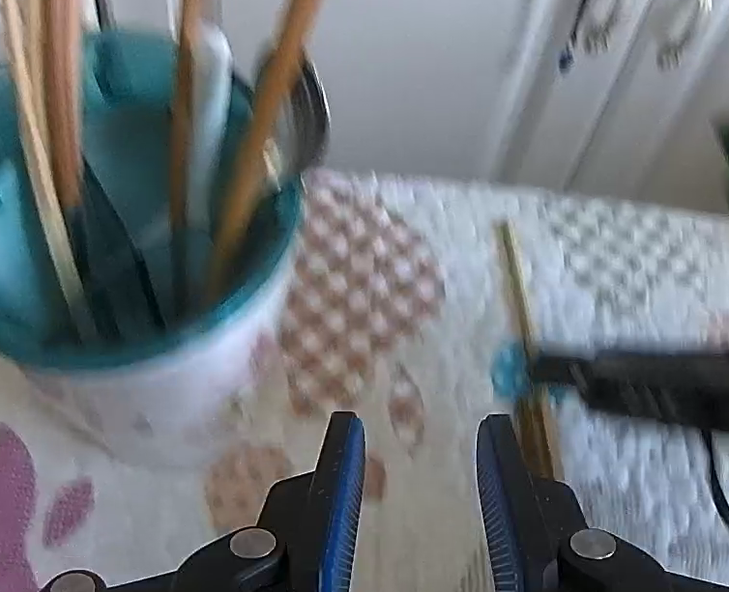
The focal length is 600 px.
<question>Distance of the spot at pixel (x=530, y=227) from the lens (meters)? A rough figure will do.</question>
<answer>Roughly 0.35m</answer>
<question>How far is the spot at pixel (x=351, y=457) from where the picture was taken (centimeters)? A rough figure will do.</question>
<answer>Roughly 11cm</answer>
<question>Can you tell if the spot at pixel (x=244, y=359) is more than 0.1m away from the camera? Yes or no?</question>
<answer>Yes</answer>
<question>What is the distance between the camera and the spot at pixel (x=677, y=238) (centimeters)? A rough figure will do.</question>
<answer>Roughly 35cm</answer>
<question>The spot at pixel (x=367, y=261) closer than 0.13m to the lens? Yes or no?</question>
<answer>No</answer>
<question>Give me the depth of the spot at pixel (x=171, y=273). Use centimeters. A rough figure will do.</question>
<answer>Roughly 20cm</answer>
